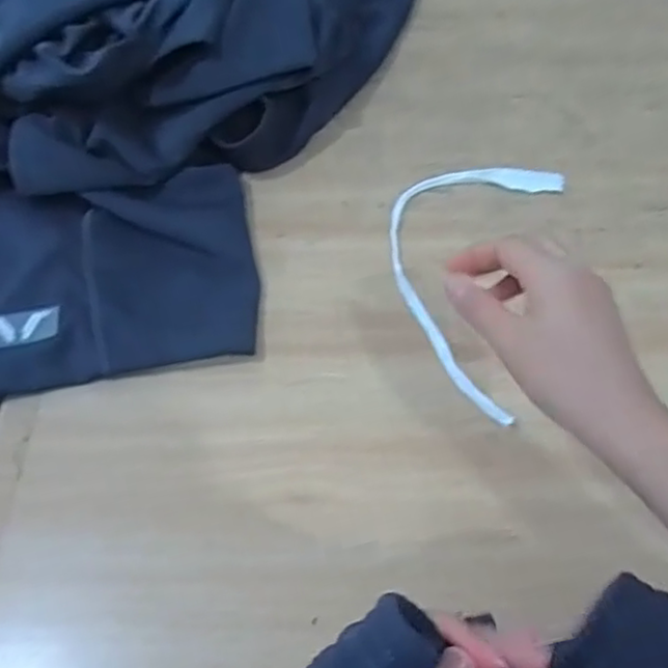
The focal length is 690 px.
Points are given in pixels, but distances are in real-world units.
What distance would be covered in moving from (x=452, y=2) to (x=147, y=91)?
0.36 m

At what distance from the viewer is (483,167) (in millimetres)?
599

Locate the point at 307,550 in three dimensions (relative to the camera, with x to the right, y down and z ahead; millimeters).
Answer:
(-16, 132, 418)

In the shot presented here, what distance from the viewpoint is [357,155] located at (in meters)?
0.60

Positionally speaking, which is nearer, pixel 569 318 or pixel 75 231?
pixel 569 318

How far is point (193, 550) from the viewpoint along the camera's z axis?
409 mm

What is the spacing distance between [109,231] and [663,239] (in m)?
0.43

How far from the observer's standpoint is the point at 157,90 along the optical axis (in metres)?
0.56

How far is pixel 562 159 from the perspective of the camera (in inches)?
23.60

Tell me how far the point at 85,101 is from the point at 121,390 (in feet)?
0.82

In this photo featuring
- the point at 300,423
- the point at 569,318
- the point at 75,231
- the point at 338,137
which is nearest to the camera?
the point at 569,318

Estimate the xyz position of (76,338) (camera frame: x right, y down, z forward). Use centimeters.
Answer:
(-18.0, 0.4, 48.3)

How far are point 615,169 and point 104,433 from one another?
462mm

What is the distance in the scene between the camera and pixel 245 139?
0.56 meters

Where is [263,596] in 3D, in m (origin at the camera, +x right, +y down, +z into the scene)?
(-0.041, 0.153, 0.398)

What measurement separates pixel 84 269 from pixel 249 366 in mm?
151

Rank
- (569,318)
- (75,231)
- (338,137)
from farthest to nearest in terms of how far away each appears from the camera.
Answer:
1. (338,137)
2. (75,231)
3. (569,318)

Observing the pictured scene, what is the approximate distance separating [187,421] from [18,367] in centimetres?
12.8

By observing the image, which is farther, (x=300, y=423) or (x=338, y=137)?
(x=338, y=137)

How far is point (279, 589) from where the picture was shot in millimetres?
402

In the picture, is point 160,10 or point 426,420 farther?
point 160,10

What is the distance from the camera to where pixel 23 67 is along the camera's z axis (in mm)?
528

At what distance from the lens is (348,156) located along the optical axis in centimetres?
60.2
